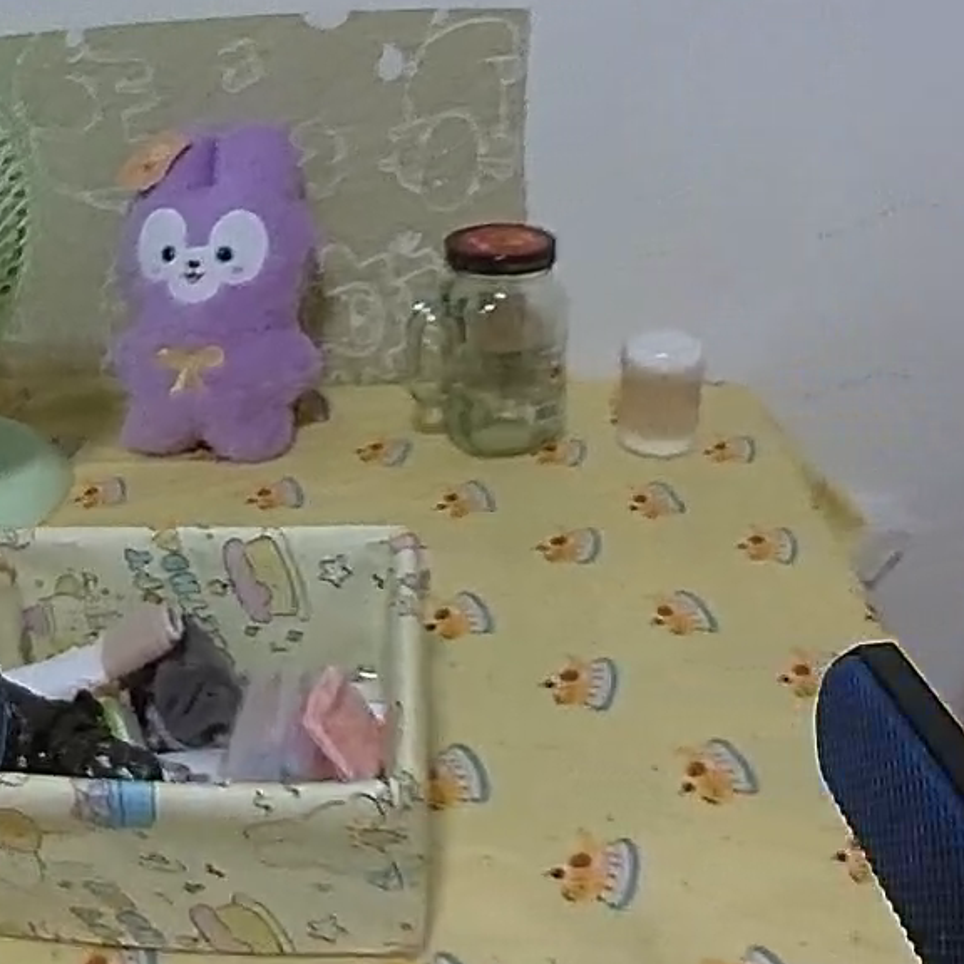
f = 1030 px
Suppose a toy car drives from the pale fabric storage box at (124, 866) straight to the photo's left side. Does it have to cross the middle of the photo?
no
Someone directly behind the camera, looking where it looks, wants to face the purple plush. Should they turn right or left?
left
I want a half-size crop that excludes the purple plush. Which half do I discard, left or right?
left
